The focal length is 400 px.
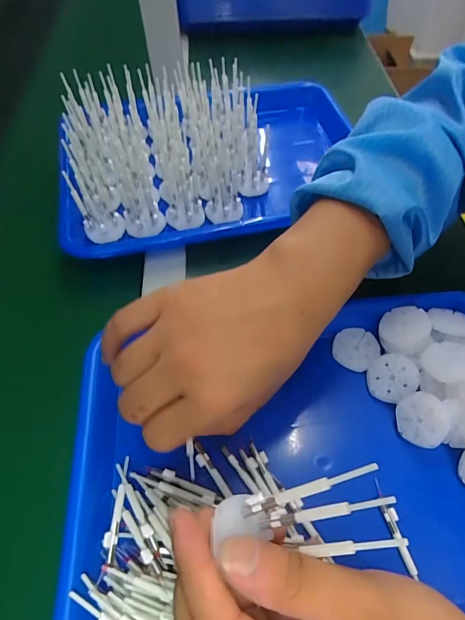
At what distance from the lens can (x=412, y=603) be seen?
14.6 cm

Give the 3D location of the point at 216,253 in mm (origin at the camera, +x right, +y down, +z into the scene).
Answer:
(-15, -56, 414)

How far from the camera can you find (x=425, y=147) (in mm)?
275

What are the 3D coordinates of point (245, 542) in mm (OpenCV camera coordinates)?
(5, 95, 156)

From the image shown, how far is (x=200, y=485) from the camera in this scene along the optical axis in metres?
0.265

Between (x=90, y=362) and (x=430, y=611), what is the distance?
25.7 cm

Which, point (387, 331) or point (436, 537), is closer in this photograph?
point (436, 537)

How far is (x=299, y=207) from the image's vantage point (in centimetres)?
30.8

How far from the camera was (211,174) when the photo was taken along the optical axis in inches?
17.02

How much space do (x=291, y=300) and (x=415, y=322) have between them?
13.3 cm

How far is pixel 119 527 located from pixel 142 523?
1.7 centimetres

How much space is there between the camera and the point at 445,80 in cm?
29.5

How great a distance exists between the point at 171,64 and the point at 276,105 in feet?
0.977

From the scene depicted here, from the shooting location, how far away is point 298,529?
242 millimetres

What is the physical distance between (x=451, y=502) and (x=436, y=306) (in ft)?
0.507

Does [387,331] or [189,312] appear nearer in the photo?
[189,312]

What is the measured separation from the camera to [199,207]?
16.34 inches

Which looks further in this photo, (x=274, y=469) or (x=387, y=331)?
(x=387, y=331)

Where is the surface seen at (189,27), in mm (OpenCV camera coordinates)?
(-65, -440, 672)

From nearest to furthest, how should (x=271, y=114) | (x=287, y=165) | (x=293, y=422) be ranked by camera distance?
1. (x=293, y=422)
2. (x=287, y=165)
3. (x=271, y=114)

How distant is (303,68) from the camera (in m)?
0.725

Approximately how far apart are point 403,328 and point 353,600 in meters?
0.213

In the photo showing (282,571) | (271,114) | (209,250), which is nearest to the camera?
(282,571)
